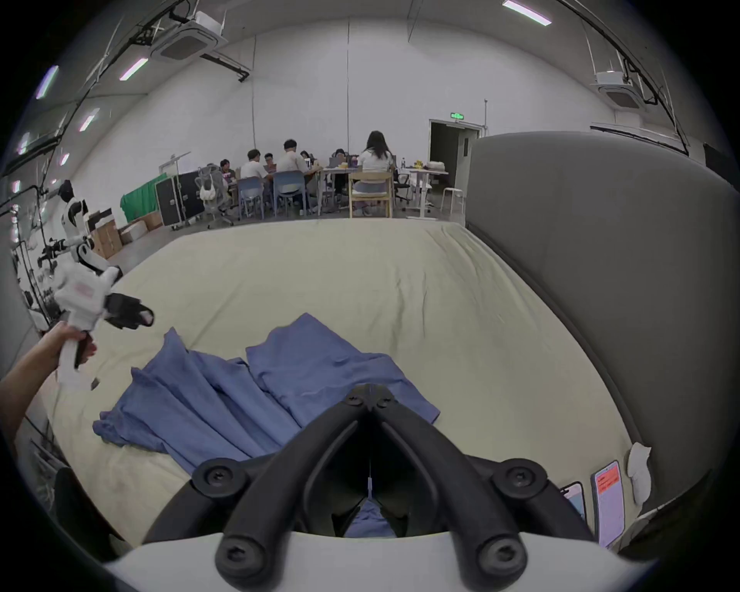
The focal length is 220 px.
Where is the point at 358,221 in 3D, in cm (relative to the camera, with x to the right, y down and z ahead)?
(-6.3, -41.8, 116.8)

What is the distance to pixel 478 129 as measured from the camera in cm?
428.5

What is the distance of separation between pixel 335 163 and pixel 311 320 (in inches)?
163.17

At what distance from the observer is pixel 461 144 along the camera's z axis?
505.8cm

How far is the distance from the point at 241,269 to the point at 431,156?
20.864 ft

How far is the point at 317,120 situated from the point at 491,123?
4632mm

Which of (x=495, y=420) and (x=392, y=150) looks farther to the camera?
(x=392, y=150)

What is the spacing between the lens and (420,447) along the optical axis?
7.2 centimetres

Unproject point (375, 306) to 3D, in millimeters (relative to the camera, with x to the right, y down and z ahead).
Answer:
(15, 24, 512)

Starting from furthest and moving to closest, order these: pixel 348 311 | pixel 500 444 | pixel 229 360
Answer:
pixel 348 311
pixel 229 360
pixel 500 444

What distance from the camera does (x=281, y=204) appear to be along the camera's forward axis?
3297 mm

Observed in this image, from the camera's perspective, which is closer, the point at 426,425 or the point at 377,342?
the point at 426,425

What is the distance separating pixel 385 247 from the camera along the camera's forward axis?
822 millimetres

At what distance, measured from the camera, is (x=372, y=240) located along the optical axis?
0.89 metres

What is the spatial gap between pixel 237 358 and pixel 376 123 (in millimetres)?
5959

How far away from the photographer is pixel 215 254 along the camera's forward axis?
83.1cm

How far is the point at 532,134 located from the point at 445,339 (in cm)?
72.1

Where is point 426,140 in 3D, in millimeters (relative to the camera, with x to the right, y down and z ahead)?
(1451, -3995, 4571)

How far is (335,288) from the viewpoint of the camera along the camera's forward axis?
580 mm

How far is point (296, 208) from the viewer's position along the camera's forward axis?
3.49 meters

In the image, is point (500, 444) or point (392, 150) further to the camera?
point (392, 150)

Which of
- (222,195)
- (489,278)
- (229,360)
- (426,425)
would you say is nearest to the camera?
(426,425)

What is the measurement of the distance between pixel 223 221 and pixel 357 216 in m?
2.60
